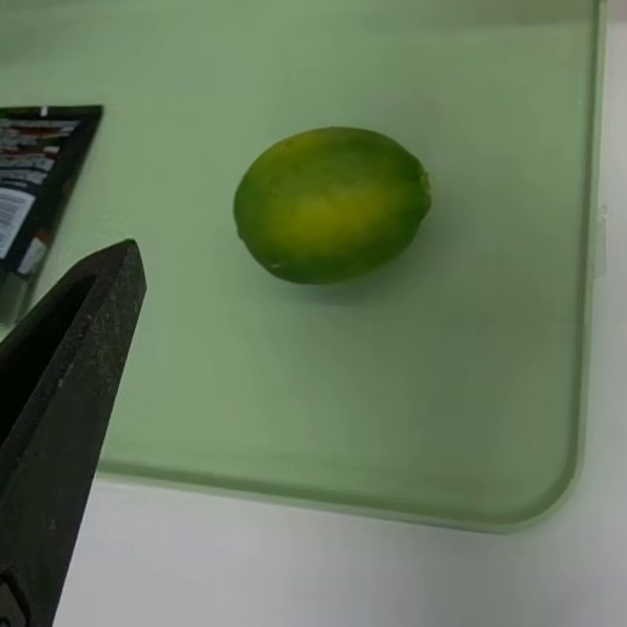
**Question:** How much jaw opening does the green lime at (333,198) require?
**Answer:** ~8.2 cm

